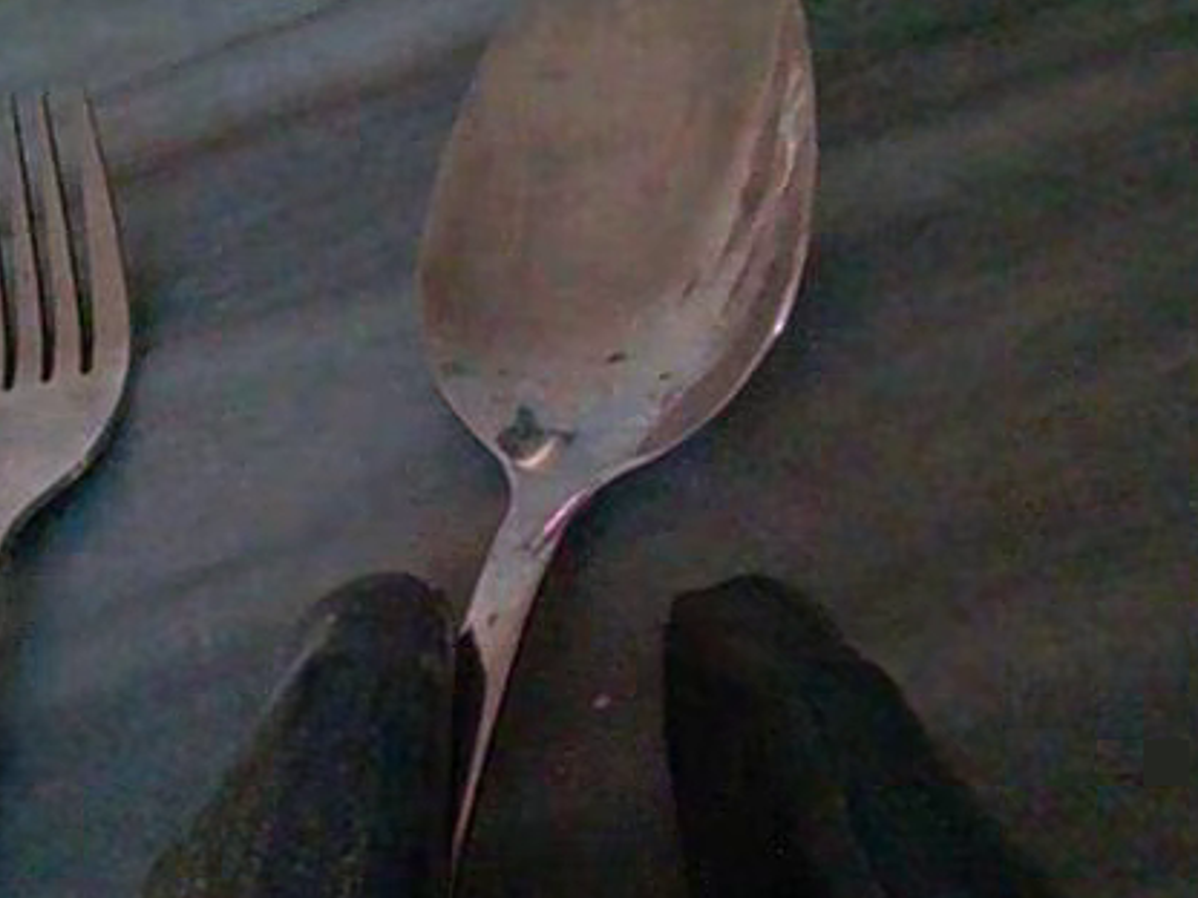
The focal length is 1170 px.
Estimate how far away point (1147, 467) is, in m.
0.102
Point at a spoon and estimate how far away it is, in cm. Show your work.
Location: (626, 179)
Opposite edges: (422, 315), (738, 394)
Apparent size = sqrt((738 - 422)^2 + (394 - 315)^2) = 326 px
Physical size ≈ 3.5 cm
Distance from the camera = focal length * physical size / apparent size = 1170 * 3.5 / 326 = 12.6 cm
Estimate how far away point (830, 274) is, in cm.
11.7
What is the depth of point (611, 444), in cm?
11.6
